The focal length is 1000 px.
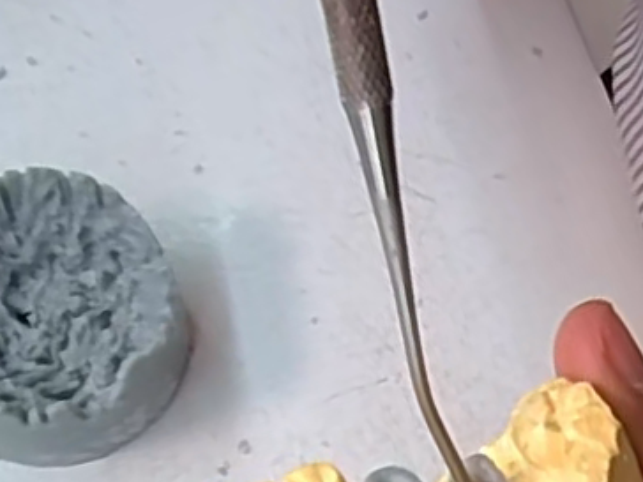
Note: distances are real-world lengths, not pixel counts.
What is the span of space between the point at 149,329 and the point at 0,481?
0.136ft

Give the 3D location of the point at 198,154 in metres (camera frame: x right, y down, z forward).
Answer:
(-0.029, -0.020, 0.233)

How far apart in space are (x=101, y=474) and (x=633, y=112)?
0.143 m

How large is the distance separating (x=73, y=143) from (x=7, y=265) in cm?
4.5

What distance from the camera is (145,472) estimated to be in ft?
0.632

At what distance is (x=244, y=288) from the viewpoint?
21.5cm

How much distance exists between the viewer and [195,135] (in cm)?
23.6

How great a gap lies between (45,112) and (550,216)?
12.1cm

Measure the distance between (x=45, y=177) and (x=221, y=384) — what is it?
5.4cm

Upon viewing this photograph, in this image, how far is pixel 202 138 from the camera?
23.5cm

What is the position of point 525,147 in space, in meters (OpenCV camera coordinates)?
(0.047, -0.021, 0.234)

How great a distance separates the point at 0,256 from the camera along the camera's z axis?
197 millimetres

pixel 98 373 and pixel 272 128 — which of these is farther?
pixel 272 128

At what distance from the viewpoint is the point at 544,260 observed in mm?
233

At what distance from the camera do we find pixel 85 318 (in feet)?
0.650

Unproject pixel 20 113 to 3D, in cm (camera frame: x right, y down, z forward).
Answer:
(-7.1, -3.0, 23.6)

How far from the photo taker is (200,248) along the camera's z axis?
0.219 metres

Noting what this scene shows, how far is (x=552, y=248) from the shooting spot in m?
0.233

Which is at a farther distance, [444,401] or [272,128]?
[272,128]

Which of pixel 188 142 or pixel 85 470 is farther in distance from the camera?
pixel 188 142
